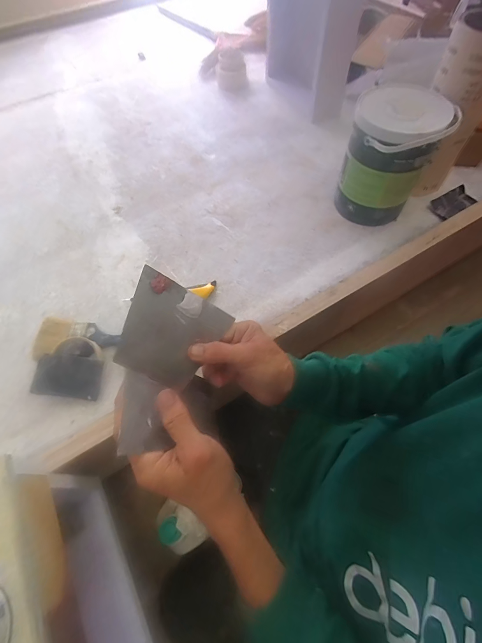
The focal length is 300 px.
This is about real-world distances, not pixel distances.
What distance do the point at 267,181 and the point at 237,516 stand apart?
0.74 metres

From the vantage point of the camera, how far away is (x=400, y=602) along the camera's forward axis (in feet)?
0.94

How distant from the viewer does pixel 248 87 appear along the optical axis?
95.4 cm

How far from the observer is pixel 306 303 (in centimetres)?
56.8

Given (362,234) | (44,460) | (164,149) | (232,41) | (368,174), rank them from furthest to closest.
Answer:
1. (232,41)
2. (164,149)
3. (362,234)
4. (368,174)
5. (44,460)

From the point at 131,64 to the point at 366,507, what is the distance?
1.42 m

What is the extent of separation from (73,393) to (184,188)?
1.789ft

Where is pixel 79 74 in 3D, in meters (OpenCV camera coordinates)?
(-0.556, -0.850, 1.045)

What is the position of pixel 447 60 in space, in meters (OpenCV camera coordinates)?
(0.363, -0.458, 0.533)

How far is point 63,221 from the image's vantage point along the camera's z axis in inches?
29.00

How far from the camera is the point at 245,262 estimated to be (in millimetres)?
657

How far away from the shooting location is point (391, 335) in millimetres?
993

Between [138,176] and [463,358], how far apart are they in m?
0.82

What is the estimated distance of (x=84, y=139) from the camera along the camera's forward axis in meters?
0.88

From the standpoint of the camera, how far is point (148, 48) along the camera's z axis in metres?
1.08

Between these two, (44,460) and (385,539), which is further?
(44,460)

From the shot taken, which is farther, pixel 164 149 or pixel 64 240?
pixel 164 149

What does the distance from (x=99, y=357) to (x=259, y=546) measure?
0.40 m

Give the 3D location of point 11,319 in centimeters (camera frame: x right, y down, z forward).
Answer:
(-45.7, -0.3, 60.5)

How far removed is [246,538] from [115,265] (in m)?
0.58

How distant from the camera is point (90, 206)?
75.9cm

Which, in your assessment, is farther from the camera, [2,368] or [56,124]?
[56,124]

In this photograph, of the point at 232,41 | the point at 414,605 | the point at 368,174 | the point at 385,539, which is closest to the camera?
the point at 414,605
